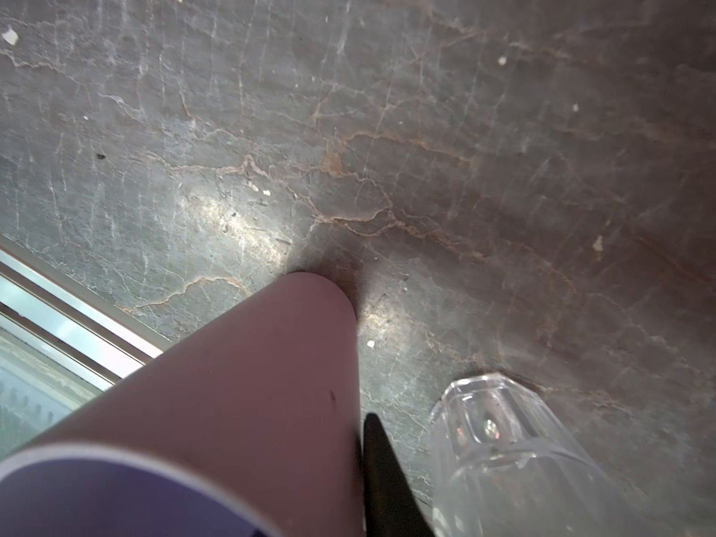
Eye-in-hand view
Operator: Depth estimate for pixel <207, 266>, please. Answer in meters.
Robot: 0.177 meters, roughly.
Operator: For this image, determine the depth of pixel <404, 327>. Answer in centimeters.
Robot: About 17.8 centimeters.
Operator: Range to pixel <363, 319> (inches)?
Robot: 7.0 inches from the camera.
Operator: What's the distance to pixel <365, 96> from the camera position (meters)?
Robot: Its depth is about 0.145 meters.
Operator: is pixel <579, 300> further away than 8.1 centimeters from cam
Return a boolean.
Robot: True
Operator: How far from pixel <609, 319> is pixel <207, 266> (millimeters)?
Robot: Estimated: 224 millimeters.
